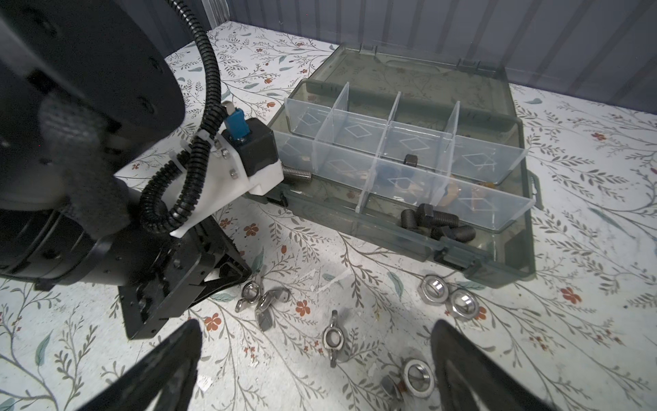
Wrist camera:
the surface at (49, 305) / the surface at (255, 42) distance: 56.6 cm.
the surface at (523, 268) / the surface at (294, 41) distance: 57.6 cm.
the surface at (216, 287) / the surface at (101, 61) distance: 17.6 cm.
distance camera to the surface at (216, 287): 20.7 cm.
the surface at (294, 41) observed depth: 53.9 cm.
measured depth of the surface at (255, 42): 54.9 cm.
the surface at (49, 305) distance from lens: 24.3 cm.
